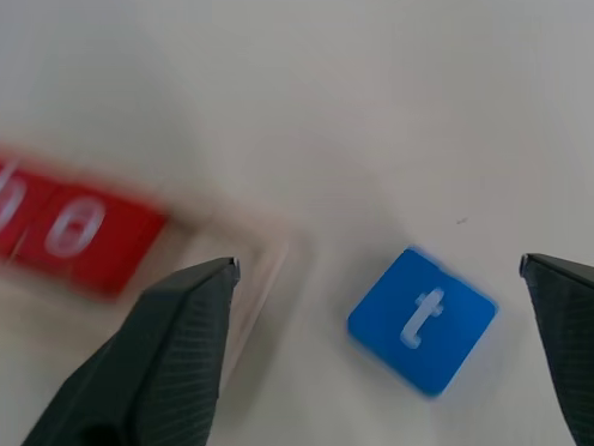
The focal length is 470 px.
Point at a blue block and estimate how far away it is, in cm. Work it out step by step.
Pixel: (422, 318)
Edge pixels: (374, 287), (467, 353)
Apparent span = sqrt((467 - 374)**2 + (353 - 287)**2) = 114 px
True span ~ 3.2 cm
Distance from the camera = focal length * true span / apparent span = 470 * 3.2 / 114 = 13.2 cm
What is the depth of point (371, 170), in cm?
16.8
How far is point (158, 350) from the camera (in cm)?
6.3
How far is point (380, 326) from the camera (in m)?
0.136
